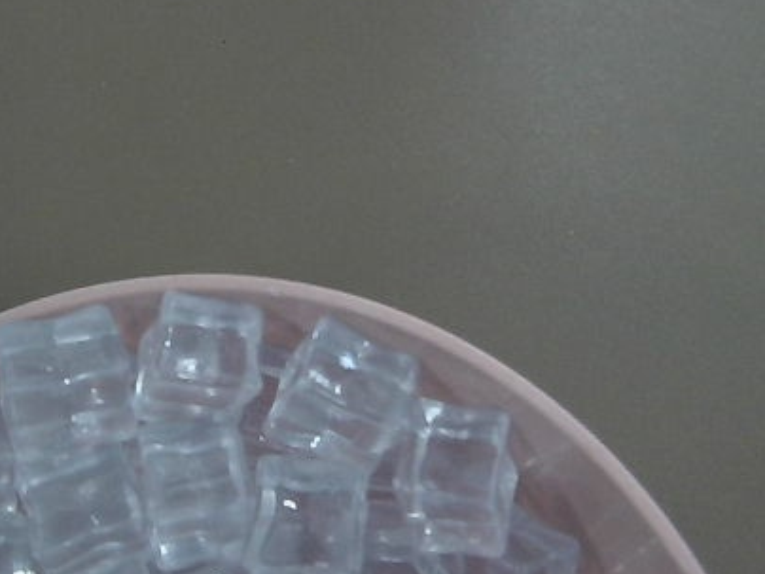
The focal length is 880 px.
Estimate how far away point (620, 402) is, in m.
0.264
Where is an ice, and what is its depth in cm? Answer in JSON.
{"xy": [457, 478], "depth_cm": 17.3}
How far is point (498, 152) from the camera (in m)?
0.296
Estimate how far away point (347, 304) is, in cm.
17.3
